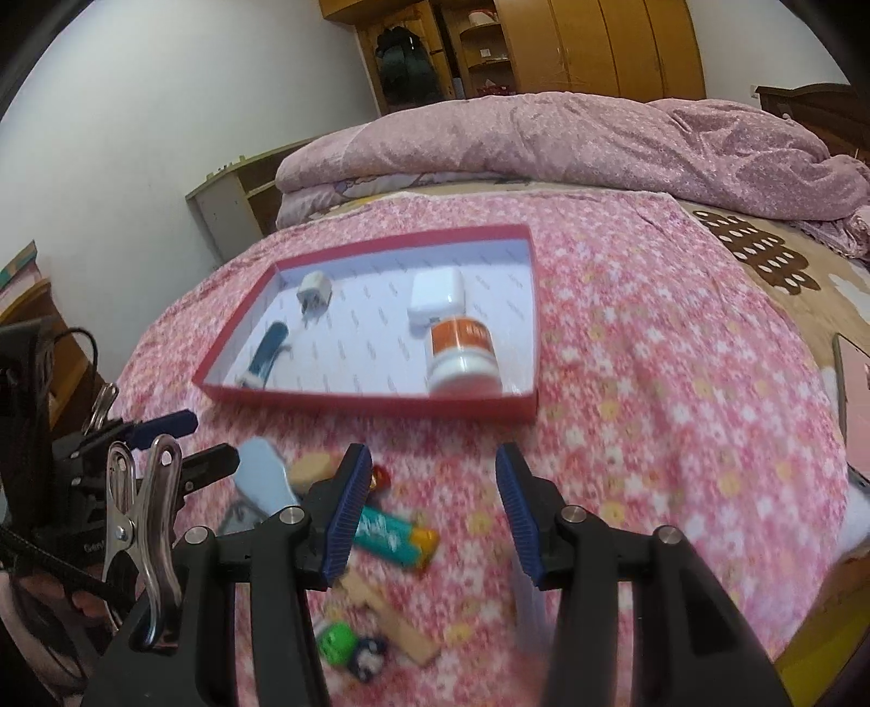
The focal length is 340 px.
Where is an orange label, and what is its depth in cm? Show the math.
Pixel: (460, 332)
Edge pixels: (431, 337), (490, 336)
Span in pixels = √((490 - 431)² + (337 - 336)²) = 59 px
True span ≈ 3.3 cm
Depth = focal length · true span / span in pixels = 340 · 3.3 / 59 = 19.0 cm
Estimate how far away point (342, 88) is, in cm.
209.4
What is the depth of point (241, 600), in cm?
14.4
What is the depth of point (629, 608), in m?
0.105
